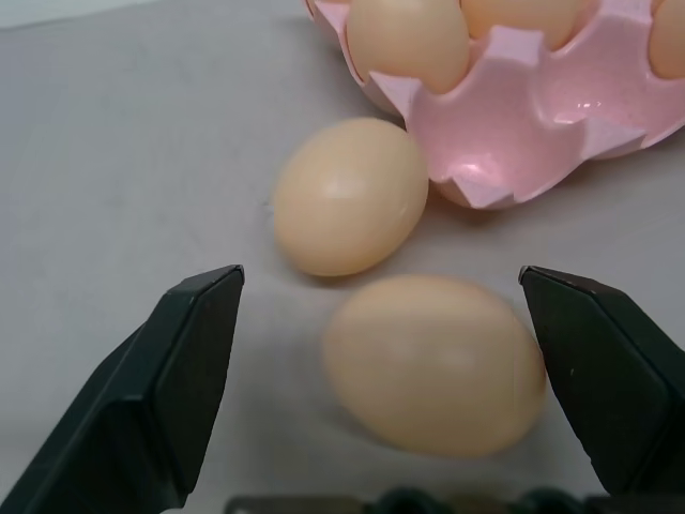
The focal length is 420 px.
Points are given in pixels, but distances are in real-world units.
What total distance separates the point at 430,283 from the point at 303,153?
0.047 metres

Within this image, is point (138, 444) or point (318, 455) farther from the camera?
point (318, 455)

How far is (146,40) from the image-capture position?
170mm

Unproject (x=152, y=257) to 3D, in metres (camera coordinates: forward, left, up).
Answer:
(0.120, 0.054, 0.000)

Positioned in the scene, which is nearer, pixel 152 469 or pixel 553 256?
pixel 152 469

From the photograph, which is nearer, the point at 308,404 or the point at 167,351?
the point at 167,351

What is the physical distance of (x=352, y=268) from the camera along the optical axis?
106 mm

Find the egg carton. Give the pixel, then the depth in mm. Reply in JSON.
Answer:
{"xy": [504, 139], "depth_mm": 131}

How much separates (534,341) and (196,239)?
9.3cm

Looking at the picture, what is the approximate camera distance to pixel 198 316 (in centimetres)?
7.3

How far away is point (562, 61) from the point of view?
0.134 metres

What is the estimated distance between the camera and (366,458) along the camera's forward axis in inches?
3.57

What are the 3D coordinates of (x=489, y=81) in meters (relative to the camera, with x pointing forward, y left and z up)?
(0.128, -0.045, 0.054)

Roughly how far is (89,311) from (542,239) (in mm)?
126

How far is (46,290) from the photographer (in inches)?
4.42

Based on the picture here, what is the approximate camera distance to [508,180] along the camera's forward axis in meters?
0.130

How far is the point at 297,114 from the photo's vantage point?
149 mm

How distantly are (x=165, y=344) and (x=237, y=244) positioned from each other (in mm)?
59
